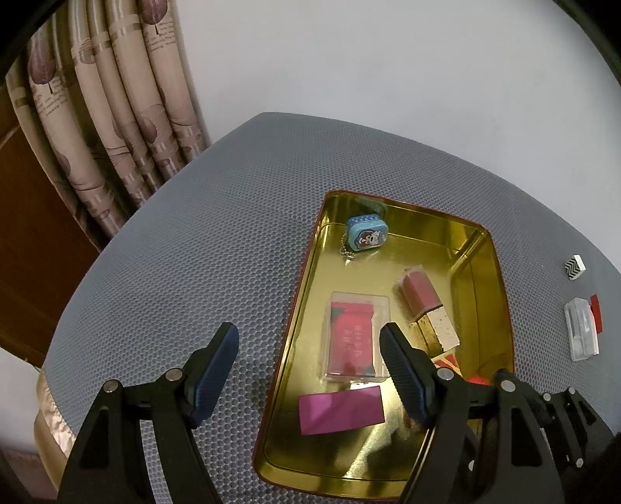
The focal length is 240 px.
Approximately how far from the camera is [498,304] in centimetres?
16.4

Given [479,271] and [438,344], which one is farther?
[479,271]

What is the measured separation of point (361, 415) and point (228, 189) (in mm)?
309

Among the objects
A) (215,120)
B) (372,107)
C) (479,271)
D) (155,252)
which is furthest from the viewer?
(215,120)

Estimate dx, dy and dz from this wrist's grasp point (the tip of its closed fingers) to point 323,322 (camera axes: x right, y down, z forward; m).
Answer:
(0.013, 0.014, 0.060)

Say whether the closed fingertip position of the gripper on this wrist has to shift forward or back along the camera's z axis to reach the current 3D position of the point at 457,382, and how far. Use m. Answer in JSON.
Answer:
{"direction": "back", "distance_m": 0.067}

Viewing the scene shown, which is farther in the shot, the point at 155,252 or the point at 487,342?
the point at 155,252

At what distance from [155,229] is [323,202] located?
0.235 metres

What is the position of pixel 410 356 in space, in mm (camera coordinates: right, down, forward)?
(38, 35, 80)

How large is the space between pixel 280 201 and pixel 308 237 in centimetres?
7.1

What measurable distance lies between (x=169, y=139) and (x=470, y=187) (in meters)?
0.735

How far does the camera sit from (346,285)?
8.79 inches

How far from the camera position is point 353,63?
1.041ft

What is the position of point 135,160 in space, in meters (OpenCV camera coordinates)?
(-0.479, -0.284, 0.495)

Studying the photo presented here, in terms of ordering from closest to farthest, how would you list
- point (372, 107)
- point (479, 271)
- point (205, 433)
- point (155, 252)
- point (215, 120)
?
point (205, 433)
point (479, 271)
point (155, 252)
point (372, 107)
point (215, 120)

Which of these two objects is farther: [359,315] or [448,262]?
[448,262]

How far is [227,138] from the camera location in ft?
1.339

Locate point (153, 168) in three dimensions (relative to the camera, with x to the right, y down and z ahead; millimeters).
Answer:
(-458, -281, 566)

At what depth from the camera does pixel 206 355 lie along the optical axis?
0.081m

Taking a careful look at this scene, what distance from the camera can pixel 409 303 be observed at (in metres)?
0.205

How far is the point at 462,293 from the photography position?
0.212 m

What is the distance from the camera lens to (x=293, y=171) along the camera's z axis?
1.081ft

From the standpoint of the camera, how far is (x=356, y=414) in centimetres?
14.2

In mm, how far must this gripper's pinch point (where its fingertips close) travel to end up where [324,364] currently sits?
61

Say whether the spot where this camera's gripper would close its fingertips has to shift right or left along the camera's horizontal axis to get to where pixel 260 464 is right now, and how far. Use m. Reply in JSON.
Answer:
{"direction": "left", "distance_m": 0.031}

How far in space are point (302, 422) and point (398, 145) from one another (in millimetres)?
427

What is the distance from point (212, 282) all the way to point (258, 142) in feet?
0.926
